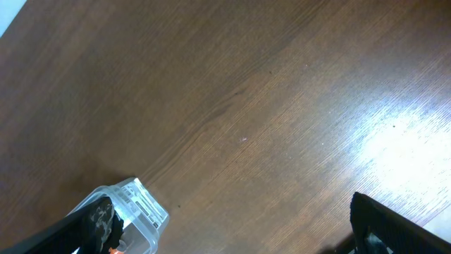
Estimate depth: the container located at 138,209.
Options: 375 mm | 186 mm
375 mm
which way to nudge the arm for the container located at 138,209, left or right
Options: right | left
left
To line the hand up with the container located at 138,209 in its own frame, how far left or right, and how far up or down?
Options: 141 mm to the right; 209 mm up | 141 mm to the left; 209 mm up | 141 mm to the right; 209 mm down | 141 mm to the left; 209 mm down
141 mm to the left; 209 mm down
